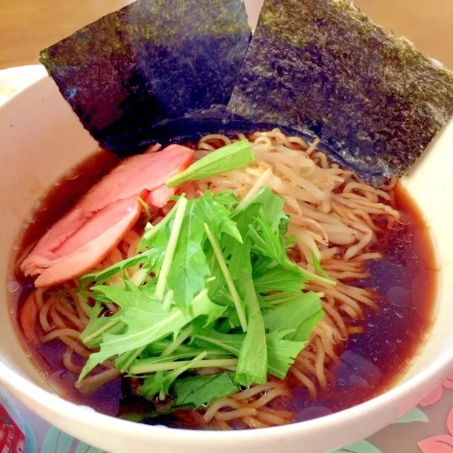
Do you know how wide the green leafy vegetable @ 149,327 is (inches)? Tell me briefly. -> Best guess: 0.8 in.
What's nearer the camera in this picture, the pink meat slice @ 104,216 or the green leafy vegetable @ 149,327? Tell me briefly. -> It looks like the green leafy vegetable is nearer.
